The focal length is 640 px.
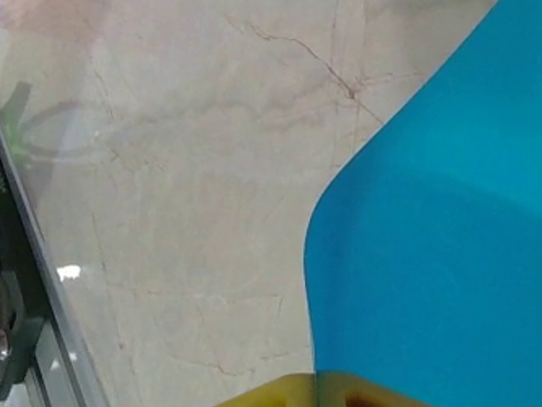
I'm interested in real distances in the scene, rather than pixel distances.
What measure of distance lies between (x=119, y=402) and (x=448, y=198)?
0.511 ft

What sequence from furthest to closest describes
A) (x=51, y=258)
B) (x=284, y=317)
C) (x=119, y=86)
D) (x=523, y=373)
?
(x=51, y=258) → (x=119, y=86) → (x=284, y=317) → (x=523, y=373)

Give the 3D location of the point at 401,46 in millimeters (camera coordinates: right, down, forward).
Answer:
(27, -32, 128)

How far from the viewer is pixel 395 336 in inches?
5.00

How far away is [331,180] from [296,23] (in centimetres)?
4.1

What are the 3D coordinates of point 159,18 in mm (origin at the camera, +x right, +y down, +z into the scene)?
(-36, -61, 209)

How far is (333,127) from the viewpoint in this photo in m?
0.144

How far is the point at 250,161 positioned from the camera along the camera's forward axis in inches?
6.63

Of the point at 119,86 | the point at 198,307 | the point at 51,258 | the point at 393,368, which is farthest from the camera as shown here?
the point at 51,258

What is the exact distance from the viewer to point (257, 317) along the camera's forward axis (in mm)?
166

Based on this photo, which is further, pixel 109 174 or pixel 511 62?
pixel 109 174

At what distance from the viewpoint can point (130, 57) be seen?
226 mm

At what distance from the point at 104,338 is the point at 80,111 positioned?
0.090 metres

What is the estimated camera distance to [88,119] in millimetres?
253

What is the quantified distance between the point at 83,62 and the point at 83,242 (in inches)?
2.85

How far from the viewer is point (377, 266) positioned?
0.131 metres

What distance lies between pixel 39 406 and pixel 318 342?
19.2 cm

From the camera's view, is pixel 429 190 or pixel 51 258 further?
pixel 51 258

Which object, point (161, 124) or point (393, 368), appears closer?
point (393, 368)

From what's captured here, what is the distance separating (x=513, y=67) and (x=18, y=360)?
261mm

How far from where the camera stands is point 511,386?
0.108m

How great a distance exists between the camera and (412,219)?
124 millimetres

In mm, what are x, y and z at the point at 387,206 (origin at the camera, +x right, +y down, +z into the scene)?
(24, 1, 129)
